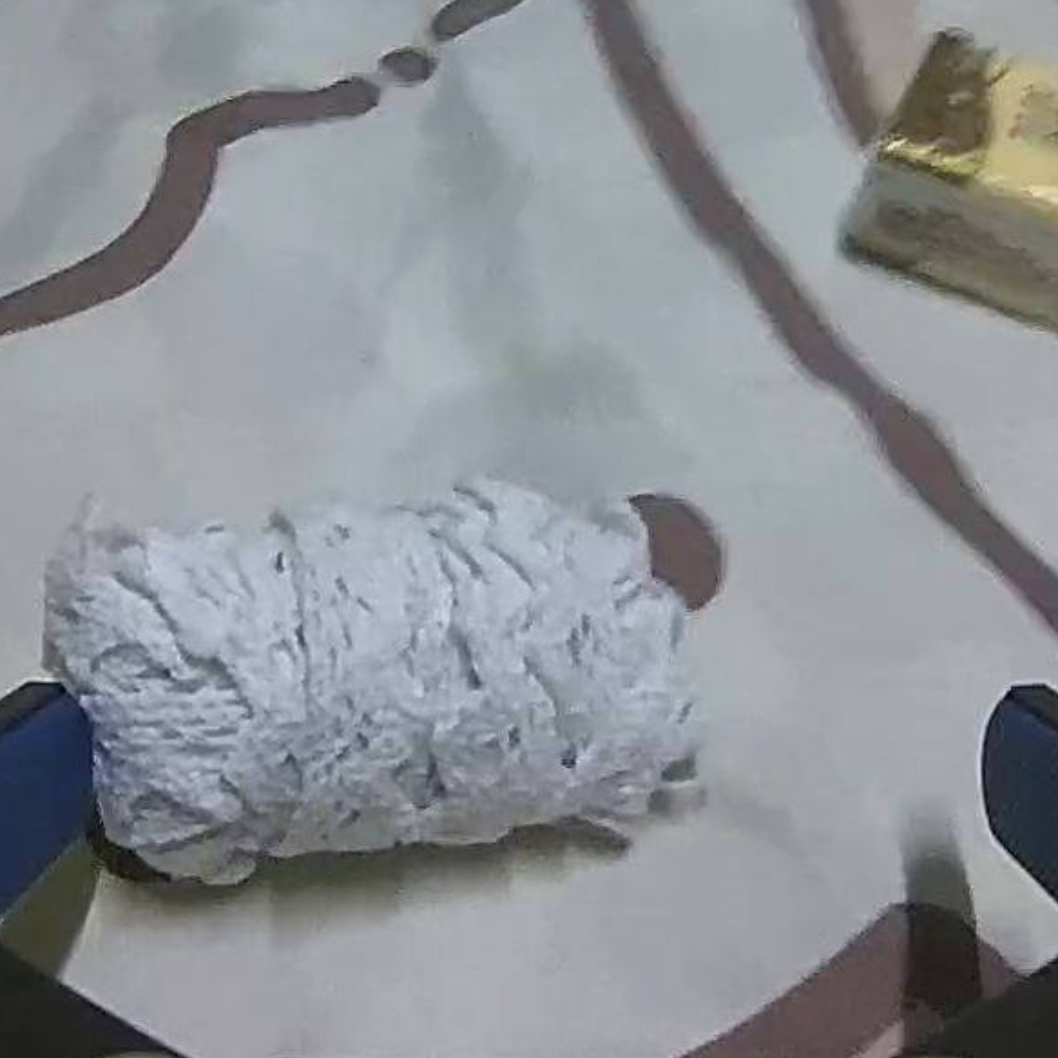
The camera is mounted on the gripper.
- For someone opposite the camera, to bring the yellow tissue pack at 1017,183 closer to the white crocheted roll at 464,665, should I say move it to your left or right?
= right
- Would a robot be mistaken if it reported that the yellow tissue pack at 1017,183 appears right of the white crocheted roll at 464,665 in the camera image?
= no
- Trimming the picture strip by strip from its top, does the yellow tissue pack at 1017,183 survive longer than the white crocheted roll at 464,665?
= no
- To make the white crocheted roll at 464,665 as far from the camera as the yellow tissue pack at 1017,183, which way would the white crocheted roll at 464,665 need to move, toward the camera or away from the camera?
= away from the camera
